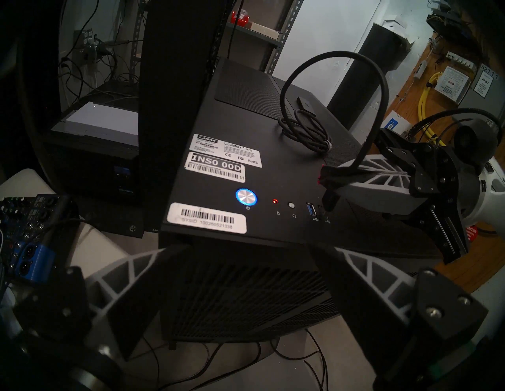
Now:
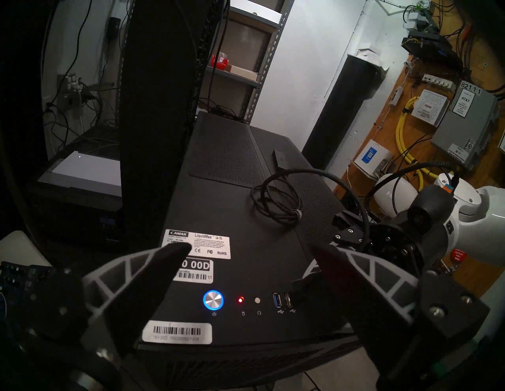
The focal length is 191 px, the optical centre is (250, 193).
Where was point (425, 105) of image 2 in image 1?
[448, 81]
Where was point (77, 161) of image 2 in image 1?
[92, 110]
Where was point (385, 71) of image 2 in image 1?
[410, 44]
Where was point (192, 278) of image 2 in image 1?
[224, 175]
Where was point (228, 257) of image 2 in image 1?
[259, 166]
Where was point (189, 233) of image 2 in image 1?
[219, 141]
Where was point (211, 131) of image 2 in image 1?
[234, 72]
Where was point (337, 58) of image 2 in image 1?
[362, 25]
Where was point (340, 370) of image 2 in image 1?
[343, 336]
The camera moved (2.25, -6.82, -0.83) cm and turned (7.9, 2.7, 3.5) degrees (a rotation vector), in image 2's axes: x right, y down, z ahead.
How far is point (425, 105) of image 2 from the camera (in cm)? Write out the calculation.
Match in image 1: (448, 81)
Lens distortion: too large to triangulate
Depth ≈ 87.7 cm
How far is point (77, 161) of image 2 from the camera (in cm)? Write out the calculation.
Match in image 1: (92, 110)
Lens distortion: too large to triangulate
Depth ≈ 67.2 cm
